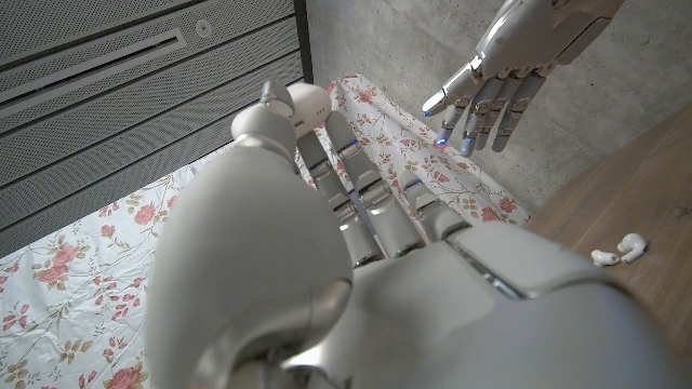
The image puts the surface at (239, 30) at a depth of 1338 millimetres.
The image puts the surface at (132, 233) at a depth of 722 millimetres.
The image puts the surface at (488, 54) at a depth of 255 millimetres.
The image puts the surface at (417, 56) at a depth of 1005 millimetres.
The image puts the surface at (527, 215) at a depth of 798 millimetres.
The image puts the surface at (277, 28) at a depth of 1462 millimetres.
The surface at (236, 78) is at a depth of 1499 millimetres.
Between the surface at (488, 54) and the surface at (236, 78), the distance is 1585 millimetres.
